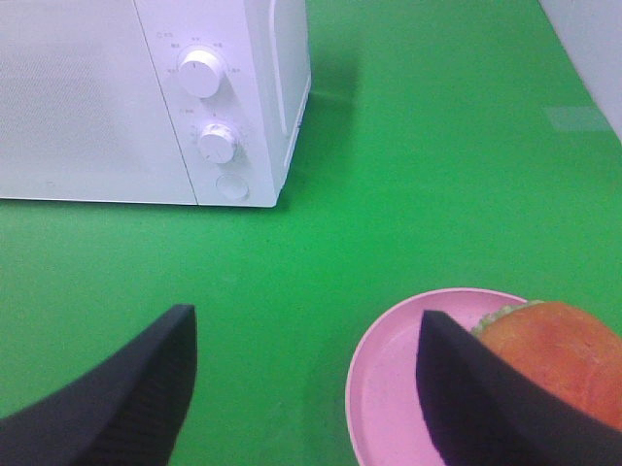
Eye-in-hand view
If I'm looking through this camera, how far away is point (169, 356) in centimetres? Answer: 10.4 cm.
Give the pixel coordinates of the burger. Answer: (556, 352)
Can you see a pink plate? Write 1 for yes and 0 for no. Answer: 1
